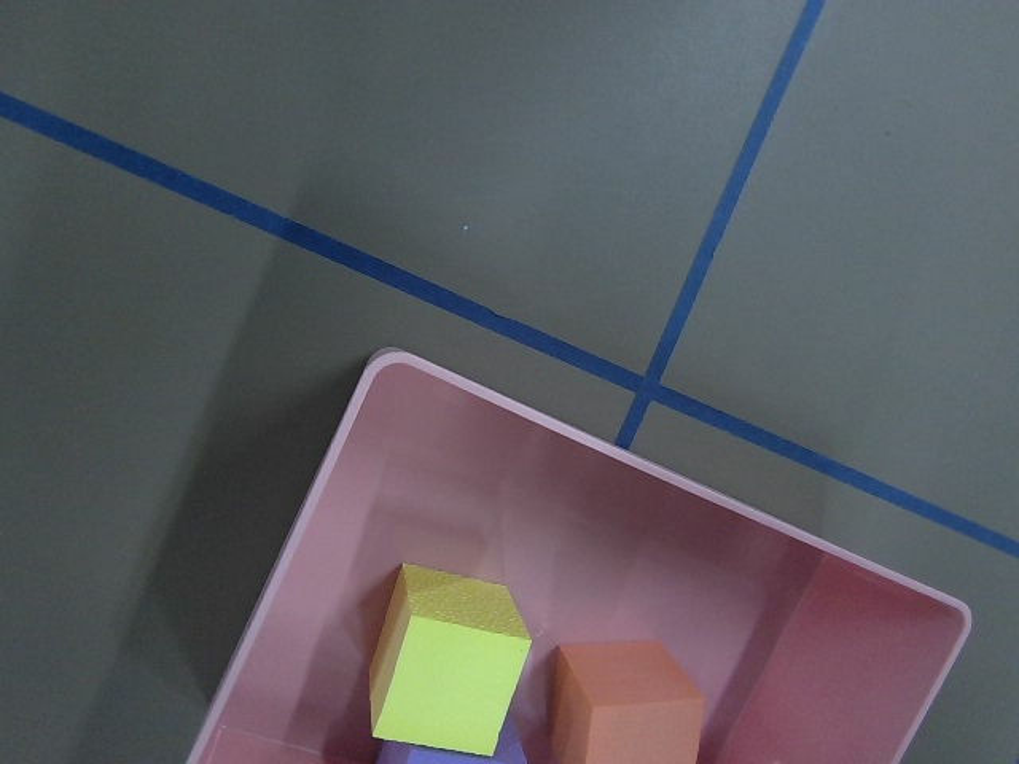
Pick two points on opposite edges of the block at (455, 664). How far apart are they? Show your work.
Actual size ≈ 7.7 cm
Opposite edges: (377, 647), (519, 679)
Size in the image = √((519 − 377)² + (679 − 647)²) = 146 px
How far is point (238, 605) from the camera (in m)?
0.387
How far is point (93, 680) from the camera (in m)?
0.378
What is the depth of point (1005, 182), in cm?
44.1
